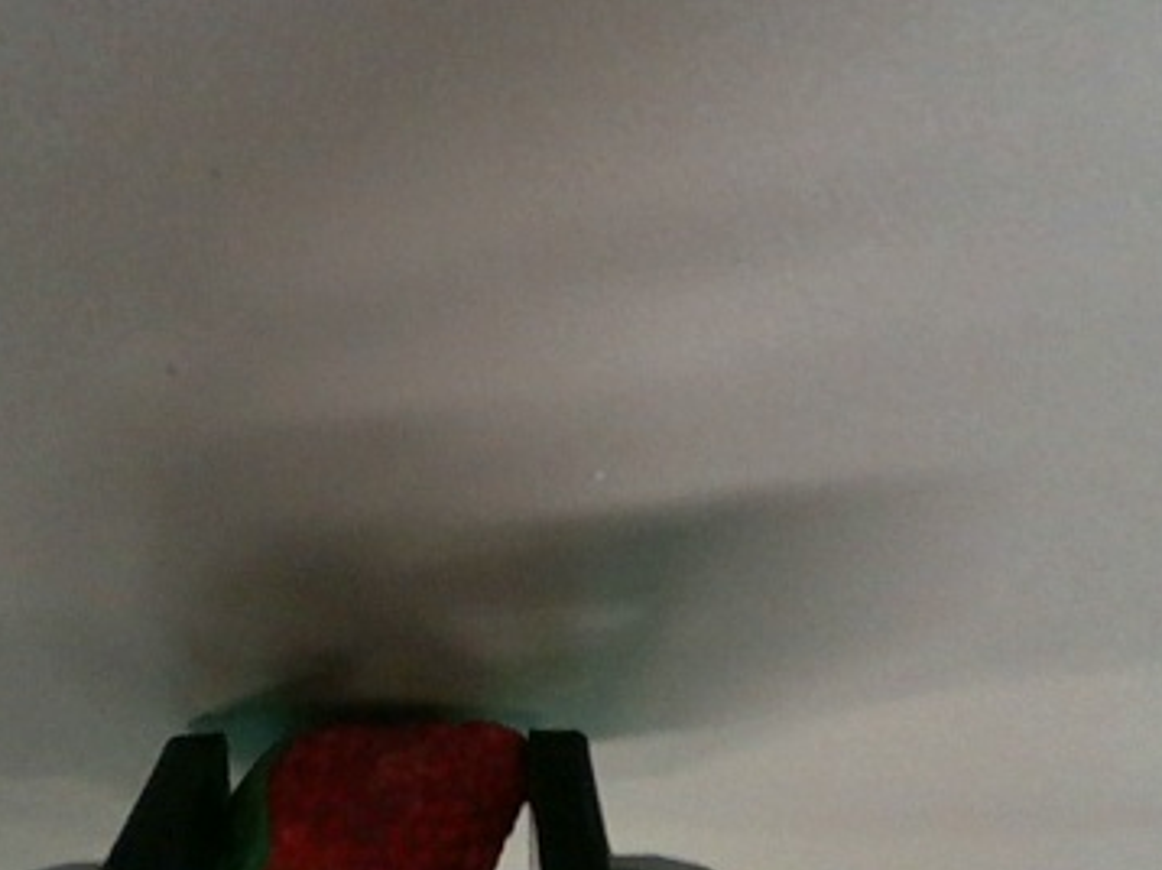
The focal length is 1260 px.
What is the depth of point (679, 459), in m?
0.121
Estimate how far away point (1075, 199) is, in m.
0.103
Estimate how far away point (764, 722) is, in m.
0.153
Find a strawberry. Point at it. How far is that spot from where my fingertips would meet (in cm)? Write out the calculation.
Where the fingertips would meet: pixel (376, 796), depth ≈ 16.4 cm
Strawberry: pixel (368, 822), depth ≈ 13.5 cm
Ahead = object depth − fingertip depth = 13.5 − 16.4 = -2.9 cm
Right of the fingertips ≈ 0.1 cm
Down from the fingertips ≈ -0.8 cm
Distance = √(ahead² + right² + down²) = √((-2.9)² + 0.1² + (-0.8)²) = 3.0 cm
